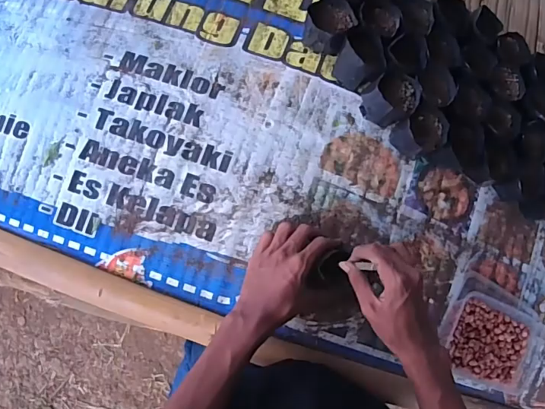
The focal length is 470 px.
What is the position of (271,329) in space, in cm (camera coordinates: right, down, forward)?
(-0.1, 13.9, 50.7)

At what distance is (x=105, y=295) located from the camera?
564mm

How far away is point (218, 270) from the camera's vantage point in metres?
0.586

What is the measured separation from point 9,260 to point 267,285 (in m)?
0.351

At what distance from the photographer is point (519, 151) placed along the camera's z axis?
0.597 m

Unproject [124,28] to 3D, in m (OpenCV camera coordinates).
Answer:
(-0.207, -0.256, 0.609)

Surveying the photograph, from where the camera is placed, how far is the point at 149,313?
0.567 m

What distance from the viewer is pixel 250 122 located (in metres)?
0.615

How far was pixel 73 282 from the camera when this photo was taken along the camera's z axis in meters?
0.569

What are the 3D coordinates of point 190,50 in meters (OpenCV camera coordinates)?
(-0.111, -0.216, 0.618)

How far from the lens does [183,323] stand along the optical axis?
570mm

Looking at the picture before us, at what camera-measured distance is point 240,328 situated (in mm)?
499

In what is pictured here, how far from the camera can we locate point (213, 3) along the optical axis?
635 millimetres
